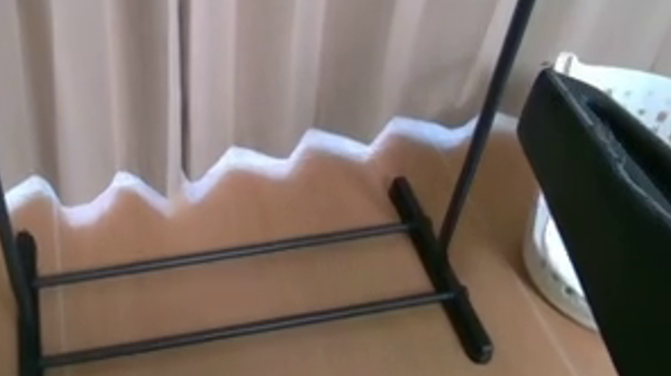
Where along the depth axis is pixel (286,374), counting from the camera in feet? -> 4.2 ft
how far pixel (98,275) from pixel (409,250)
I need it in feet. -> 1.9 ft
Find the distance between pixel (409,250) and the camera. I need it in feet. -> 4.9 ft
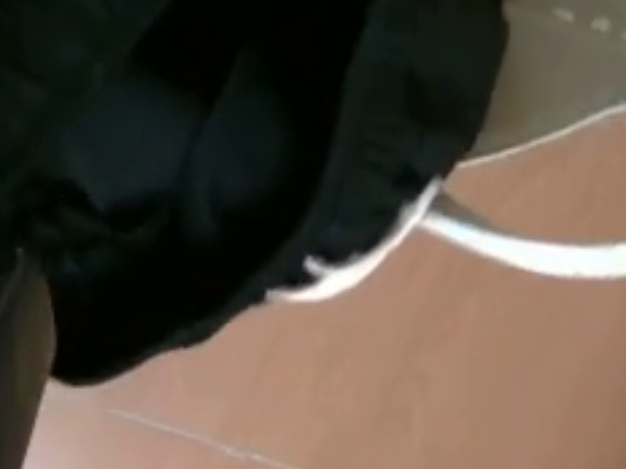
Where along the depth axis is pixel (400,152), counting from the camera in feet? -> 0.9 ft
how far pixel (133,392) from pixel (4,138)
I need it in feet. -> 1.3 ft
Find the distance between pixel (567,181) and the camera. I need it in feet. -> 2.5 ft
